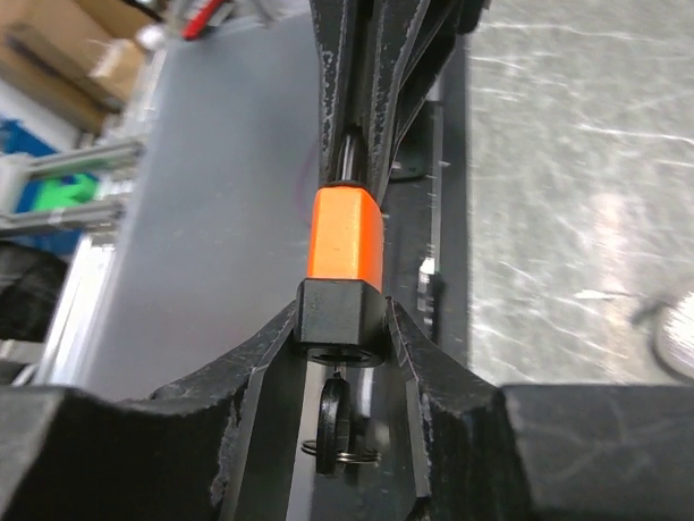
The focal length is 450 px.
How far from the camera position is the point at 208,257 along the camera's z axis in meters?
0.62

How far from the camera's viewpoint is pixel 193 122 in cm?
74.6

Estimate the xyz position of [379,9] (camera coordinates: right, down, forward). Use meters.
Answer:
(0.008, -0.065, 0.115)

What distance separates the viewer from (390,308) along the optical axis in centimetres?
13.2

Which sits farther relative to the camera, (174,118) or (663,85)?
(174,118)

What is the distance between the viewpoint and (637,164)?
443 millimetres

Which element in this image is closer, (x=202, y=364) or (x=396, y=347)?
(x=396, y=347)

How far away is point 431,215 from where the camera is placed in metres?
0.51

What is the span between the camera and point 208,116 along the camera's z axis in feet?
2.42

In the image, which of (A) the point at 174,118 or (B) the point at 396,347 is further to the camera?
(A) the point at 174,118

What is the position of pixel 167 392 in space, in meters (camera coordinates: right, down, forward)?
(-0.030, 0.022, 0.076)

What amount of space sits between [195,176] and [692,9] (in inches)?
26.51

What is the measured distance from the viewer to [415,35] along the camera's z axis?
0.12 metres

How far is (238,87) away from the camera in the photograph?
73.3cm

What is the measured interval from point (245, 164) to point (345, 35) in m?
0.57

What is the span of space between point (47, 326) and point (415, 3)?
3.209 feet

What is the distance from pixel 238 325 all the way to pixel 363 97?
1.545 feet

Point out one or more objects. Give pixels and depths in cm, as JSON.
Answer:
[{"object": "key", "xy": [333, 428], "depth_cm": 12.1}]
